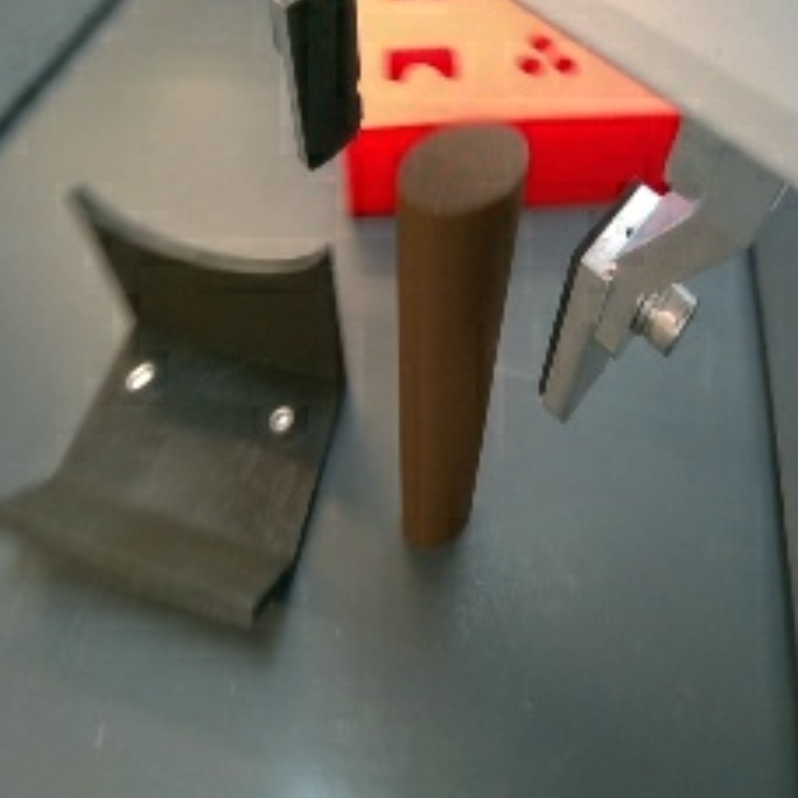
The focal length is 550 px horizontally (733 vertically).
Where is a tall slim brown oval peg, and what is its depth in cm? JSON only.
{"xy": [463, 187], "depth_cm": 12.6}
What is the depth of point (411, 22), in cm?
34.3
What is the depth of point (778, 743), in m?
0.21
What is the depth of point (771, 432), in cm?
26.9
